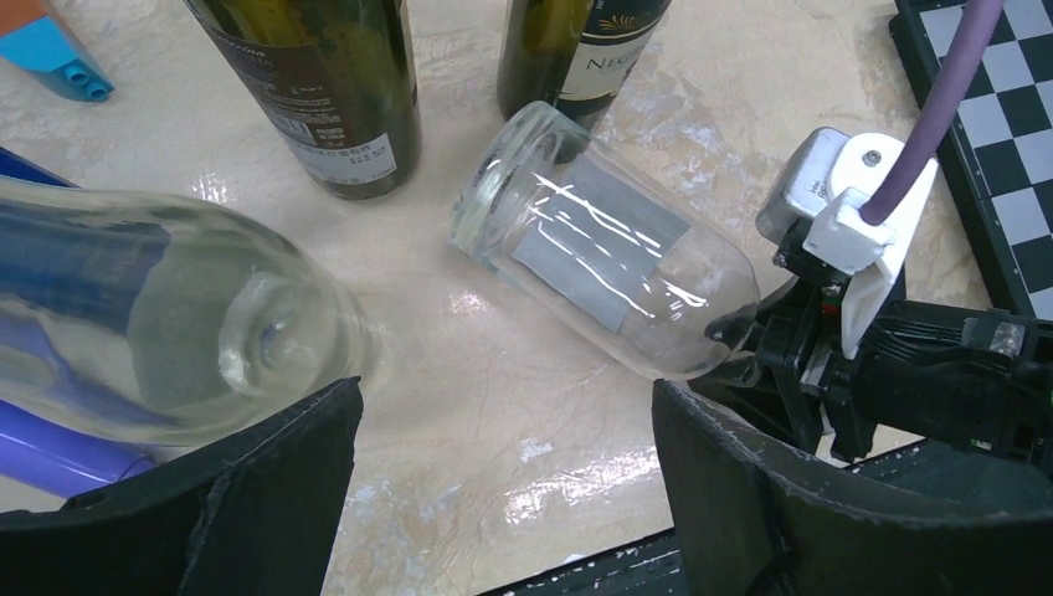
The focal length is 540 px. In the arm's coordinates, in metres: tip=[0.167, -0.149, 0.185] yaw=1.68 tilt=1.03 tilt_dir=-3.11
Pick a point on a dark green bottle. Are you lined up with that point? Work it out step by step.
Dark green bottle: at (575, 40)
Where the gripper would land, going straight down: (479, 396)
Offset right in the picture ~ 0.033 m
Offset up in the picture ~ 0.151 m
Picture right, in the arm's axes = (cos(yaw), sin(yaw)) = (cos(1.68), sin(1.68)) = (-0.109, 0.994)
Picture up, in the arm's axes = (-sin(yaw), cos(yaw)) = (-0.994, -0.109)
Move = offset right * picture right + offset up * picture up = 0.033 * (-0.109, 0.994) + 0.151 * (-0.994, -0.109) = (-0.154, 0.016) m
New position = tip + move = (0.167, -0.149) + (-0.154, 0.016) = (0.013, -0.133) m
Length of the move = sqrt((-0.154)**2 + 0.016**2) = 0.155 m
Lined up (within 0.02 m)? 0.155 >= 0.02, so no
